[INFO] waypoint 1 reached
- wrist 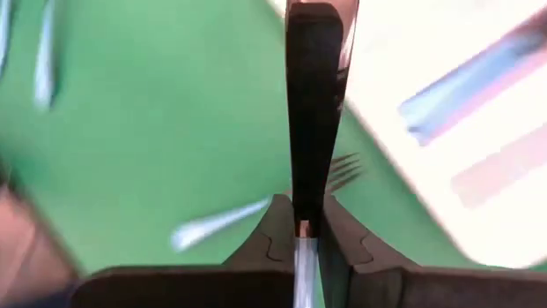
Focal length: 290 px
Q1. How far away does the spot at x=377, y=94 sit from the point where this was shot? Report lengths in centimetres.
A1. About 21.2 centimetres

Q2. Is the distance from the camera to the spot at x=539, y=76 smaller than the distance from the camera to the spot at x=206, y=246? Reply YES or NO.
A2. YES

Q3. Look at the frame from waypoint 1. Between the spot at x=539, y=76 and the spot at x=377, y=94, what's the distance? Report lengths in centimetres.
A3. About 10.4 centimetres

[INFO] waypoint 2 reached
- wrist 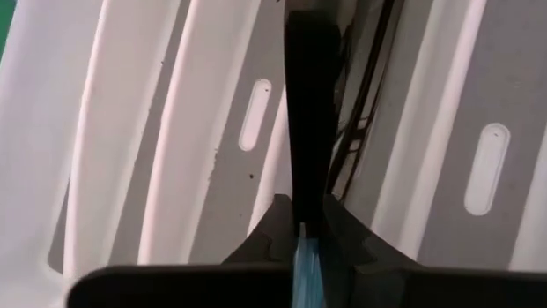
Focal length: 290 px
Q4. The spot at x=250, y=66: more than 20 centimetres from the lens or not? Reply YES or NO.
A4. NO

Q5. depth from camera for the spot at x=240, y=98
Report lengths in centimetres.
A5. About 16.5 centimetres

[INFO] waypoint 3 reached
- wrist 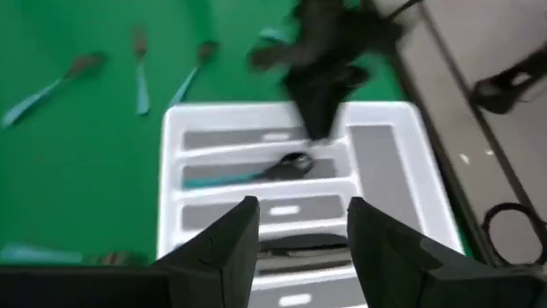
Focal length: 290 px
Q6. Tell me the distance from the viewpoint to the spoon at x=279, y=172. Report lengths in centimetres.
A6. About 41.7 centimetres

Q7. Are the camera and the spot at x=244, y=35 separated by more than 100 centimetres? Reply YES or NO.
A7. NO

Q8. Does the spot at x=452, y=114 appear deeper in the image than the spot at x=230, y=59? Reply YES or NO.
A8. YES

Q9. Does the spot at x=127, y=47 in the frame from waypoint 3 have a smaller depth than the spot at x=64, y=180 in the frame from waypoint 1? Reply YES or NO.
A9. NO

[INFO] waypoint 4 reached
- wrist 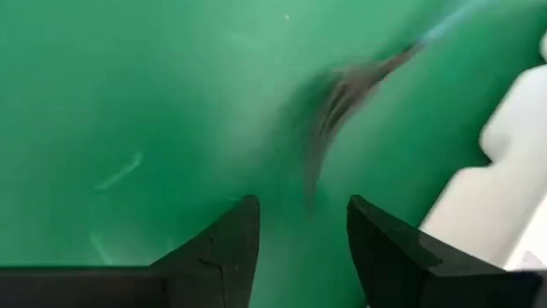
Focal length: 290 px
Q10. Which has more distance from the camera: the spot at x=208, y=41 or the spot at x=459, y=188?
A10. The spot at x=459, y=188

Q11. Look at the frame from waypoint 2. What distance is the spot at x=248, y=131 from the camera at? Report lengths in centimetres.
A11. About 16.2 centimetres

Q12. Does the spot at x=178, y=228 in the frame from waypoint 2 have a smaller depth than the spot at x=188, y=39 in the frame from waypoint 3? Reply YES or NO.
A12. YES

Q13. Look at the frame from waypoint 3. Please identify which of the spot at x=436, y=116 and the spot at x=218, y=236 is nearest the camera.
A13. The spot at x=218, y=236

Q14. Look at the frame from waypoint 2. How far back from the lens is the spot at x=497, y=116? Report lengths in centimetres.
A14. About 12.3 centimetres

